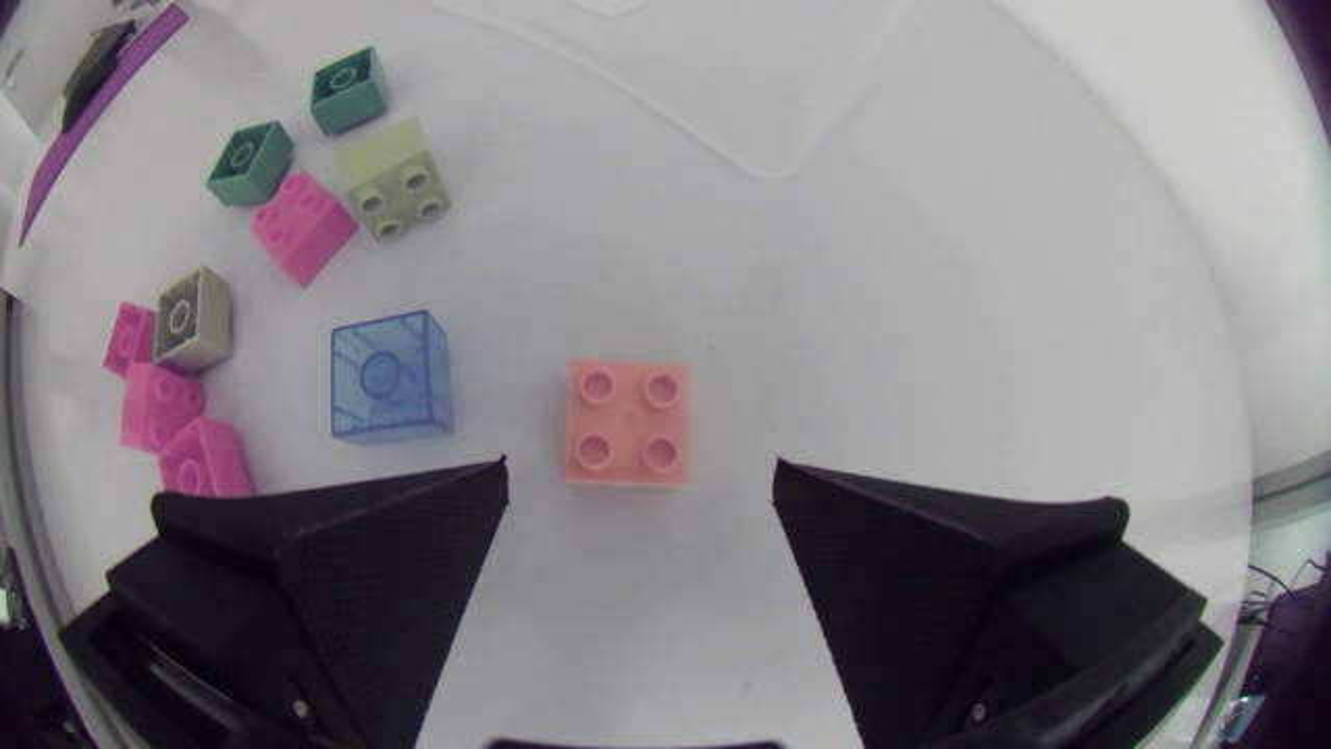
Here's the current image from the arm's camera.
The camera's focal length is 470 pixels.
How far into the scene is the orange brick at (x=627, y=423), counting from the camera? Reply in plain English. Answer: The orange brick at (x=627, y=423) lies at roughly 5 inches from the camera.
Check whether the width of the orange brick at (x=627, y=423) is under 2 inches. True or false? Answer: true
